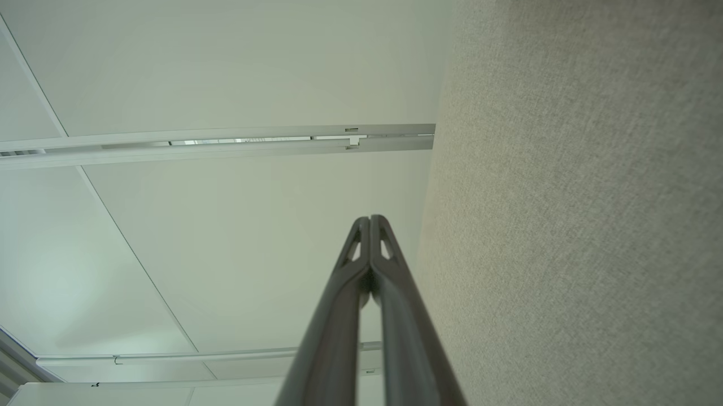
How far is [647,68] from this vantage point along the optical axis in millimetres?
114

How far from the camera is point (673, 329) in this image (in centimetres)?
11.1

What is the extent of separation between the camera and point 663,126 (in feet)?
0.361

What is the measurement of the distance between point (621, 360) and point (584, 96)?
13.7 centimetres

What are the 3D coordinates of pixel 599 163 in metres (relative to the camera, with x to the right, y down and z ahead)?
(0.121, -0.020, 0.140)

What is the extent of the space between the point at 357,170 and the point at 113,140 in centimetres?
60.8

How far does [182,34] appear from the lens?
0.569 meters

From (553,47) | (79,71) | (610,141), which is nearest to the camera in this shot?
(610,141)

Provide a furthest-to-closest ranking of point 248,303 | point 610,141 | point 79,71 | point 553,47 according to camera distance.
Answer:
point 248,303 → point 79,71 → point 553,47 → point 610,141

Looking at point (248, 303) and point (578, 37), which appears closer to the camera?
point (578, 37)

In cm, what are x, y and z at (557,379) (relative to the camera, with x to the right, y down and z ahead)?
(12.7, 11.5, 17.7)

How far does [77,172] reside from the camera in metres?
0.697

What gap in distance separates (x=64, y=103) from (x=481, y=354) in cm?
96.5

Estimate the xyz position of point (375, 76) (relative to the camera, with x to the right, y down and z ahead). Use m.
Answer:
(0.033, -0.297, 0.654)

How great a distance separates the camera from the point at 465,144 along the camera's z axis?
29.5 centimetres

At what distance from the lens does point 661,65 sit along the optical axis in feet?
0.354

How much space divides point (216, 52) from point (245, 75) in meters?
0.071

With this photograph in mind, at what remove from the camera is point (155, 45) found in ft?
1.885

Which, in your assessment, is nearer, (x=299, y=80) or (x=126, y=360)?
(x=299, y=80)

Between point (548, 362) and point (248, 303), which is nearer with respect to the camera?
point (548, 362)

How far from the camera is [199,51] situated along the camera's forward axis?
1.933 feet

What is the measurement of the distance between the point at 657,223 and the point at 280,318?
1120 millimetres

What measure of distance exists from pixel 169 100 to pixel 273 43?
0.905 ft
